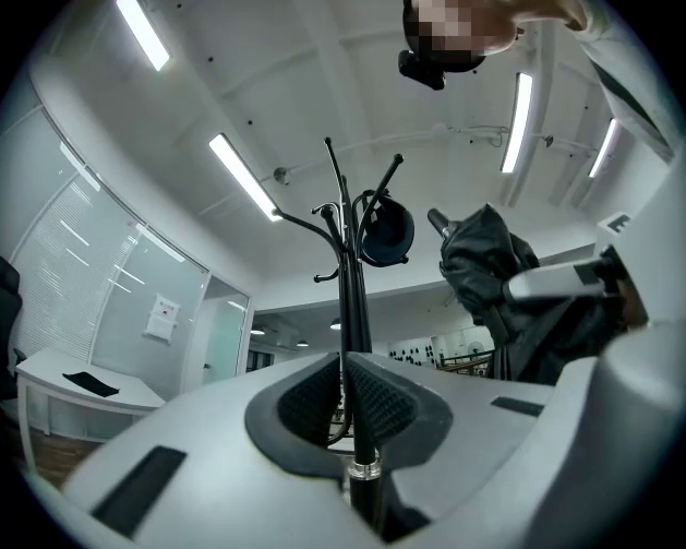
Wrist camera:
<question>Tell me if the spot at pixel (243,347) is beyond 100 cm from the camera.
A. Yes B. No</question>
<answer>A</answer>
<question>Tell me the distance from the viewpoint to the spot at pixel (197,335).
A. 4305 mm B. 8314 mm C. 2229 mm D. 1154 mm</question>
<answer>C</answer>
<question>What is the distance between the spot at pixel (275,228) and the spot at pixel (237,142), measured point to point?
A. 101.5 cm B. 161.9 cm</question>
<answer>B</answer>
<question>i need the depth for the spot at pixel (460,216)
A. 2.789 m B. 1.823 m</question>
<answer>A</answer>
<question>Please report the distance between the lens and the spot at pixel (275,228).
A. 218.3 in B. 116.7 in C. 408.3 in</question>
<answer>B</answer>
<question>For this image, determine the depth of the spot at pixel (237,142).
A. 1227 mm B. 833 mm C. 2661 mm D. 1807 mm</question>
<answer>D</answer>
